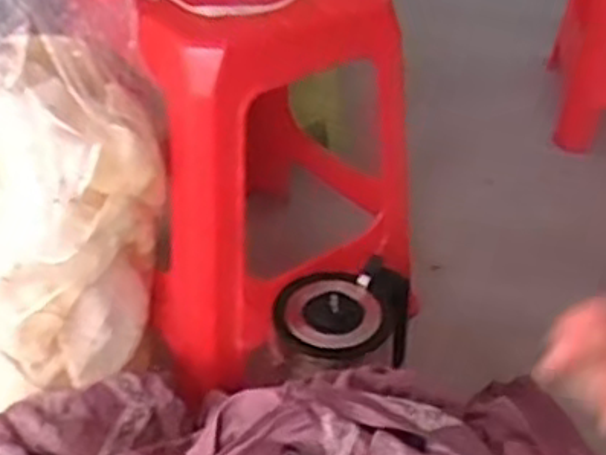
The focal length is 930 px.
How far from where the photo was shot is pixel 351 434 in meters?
0.60

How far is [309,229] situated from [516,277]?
1.031 ft

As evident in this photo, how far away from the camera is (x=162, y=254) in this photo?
96.8cm

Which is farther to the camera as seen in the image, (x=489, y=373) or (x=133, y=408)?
(x=489, y=373)

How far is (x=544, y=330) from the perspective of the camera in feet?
4.16

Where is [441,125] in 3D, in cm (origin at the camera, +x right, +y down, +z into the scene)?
(18.4, -13.4, 121.7)

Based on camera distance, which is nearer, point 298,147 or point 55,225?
point 55,225

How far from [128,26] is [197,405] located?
15.41 inches

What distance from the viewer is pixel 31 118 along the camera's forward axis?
823mm

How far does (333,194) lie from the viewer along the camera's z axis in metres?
1.27

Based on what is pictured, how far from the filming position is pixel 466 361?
1348 millimetres

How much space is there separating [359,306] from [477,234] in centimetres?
30.5

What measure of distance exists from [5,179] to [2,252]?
0.07m

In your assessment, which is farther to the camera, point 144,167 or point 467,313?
point 467,313

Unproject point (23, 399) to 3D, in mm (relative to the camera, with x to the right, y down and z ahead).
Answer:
(-266, 164, 910)

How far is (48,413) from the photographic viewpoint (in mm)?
897

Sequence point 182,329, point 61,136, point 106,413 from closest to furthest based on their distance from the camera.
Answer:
point 61,136 → point 106,413 → point 182,329

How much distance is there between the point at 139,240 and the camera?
3.094 ft

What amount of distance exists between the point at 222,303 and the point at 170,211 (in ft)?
0.36

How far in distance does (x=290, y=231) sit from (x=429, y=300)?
0.825 feet

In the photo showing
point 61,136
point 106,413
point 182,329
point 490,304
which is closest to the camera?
point 61,136

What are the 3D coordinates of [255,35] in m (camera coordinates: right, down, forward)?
(-0.045, -0.185, 0.900)

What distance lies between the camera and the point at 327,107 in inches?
50.91
